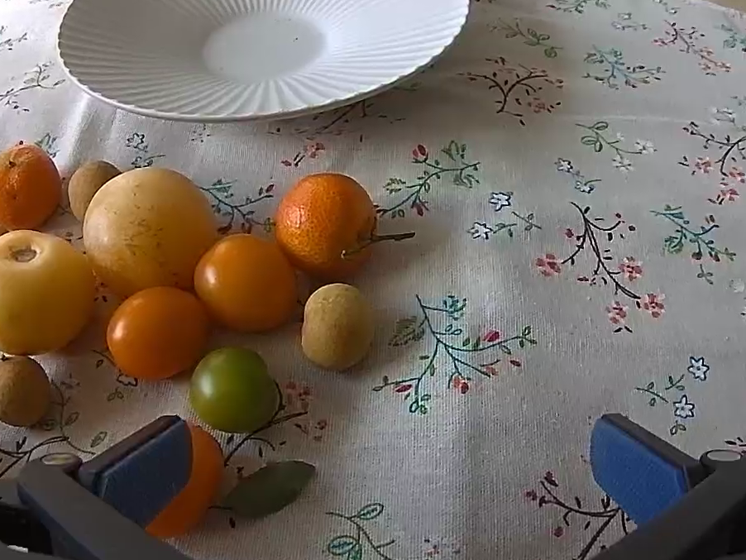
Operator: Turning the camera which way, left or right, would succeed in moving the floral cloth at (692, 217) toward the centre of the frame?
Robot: right
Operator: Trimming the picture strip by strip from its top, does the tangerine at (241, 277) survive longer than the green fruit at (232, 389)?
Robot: no
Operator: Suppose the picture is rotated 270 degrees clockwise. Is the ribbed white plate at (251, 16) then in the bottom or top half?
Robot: bottom
